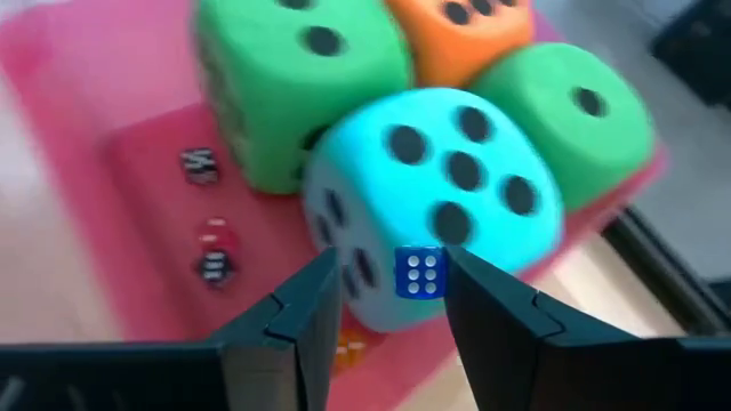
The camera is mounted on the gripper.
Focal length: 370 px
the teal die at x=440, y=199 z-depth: 129 millimetres
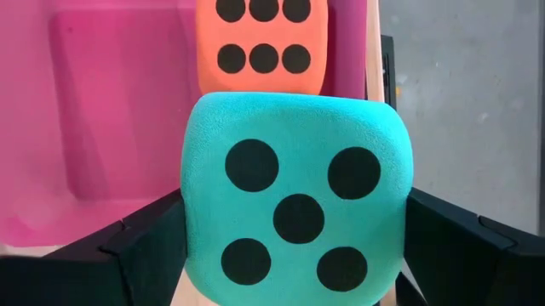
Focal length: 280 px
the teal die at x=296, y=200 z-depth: 89 millimetres
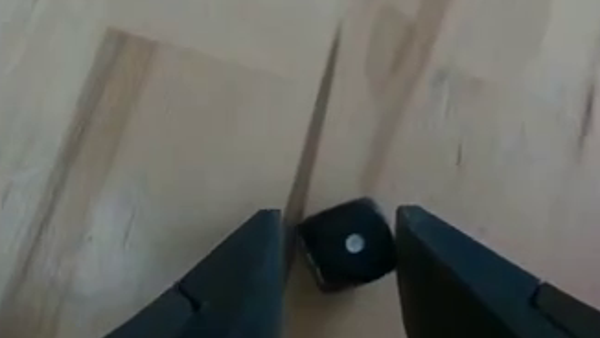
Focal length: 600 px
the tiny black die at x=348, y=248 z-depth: 102 millimetres
